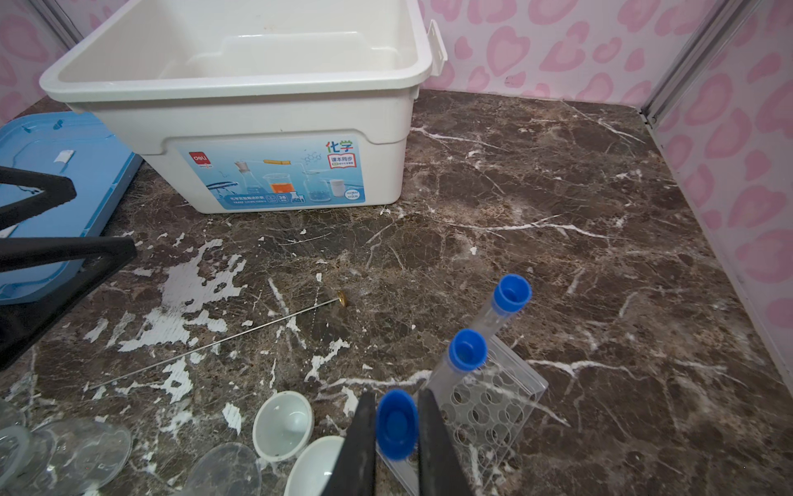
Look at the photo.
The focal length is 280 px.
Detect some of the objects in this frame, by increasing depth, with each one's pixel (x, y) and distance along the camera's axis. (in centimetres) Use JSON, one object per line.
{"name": "blue plastic lid", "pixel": [467, 351], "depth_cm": 12.6}
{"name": "blue plastic lid", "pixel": [512, 292], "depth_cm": 13.7}
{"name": "white plastic storage box", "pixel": [239, 105], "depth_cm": 23.9}
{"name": "clear glass flask", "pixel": [250, 184], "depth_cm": 32.2}

